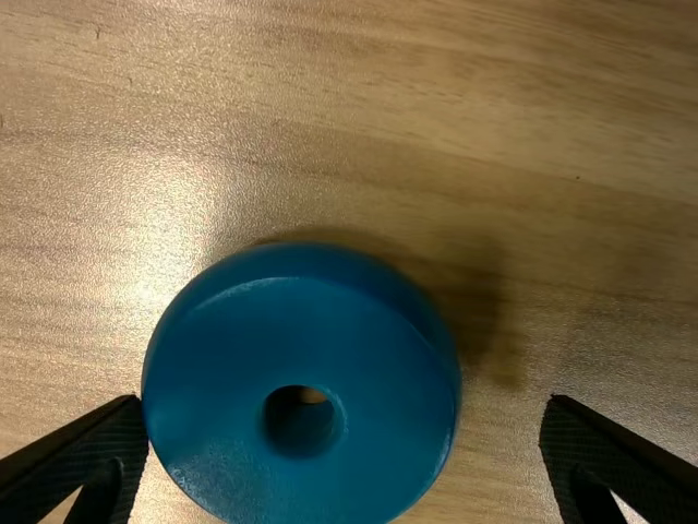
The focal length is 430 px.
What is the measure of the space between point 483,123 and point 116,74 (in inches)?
2.93

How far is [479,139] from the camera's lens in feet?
0.278

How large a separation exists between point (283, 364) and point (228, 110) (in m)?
0.052

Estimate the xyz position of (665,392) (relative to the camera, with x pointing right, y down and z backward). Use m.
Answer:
(0.077, 0.031, -0.099)

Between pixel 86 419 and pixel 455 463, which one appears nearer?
pixel 86 419

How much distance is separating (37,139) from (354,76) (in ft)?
0.223

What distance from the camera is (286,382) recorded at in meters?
0.081

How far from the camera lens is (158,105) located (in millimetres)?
86

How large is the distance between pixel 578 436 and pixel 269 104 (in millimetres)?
85

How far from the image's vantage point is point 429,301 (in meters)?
0.087

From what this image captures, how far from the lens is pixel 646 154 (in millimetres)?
84

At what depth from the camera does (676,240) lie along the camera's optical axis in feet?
0.292

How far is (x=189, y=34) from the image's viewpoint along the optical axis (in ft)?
0.268

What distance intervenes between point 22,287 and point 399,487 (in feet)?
0.319

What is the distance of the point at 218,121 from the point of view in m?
0.086

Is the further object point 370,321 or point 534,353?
point 534,353

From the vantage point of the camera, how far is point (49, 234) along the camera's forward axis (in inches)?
3.73

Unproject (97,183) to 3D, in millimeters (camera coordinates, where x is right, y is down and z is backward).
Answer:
(-53, -17, -91)

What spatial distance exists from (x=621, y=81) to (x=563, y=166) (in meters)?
0.018

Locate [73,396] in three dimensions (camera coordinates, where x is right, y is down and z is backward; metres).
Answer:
(-0.069, 0.034, -0.107)
